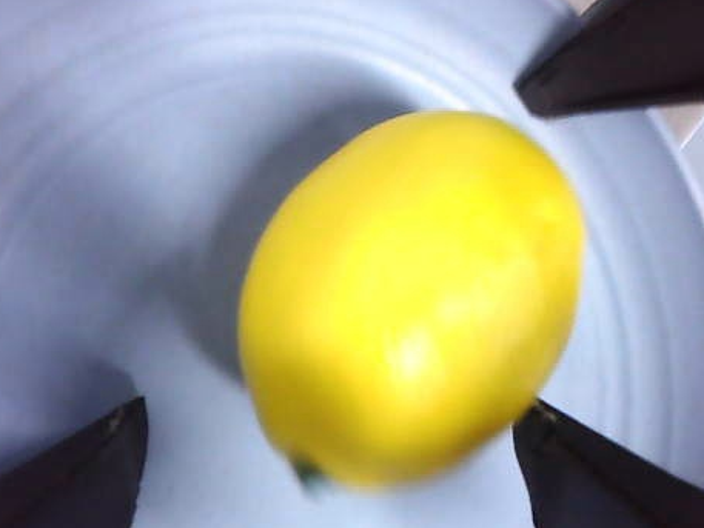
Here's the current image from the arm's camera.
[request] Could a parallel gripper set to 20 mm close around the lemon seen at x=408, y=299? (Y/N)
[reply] N.
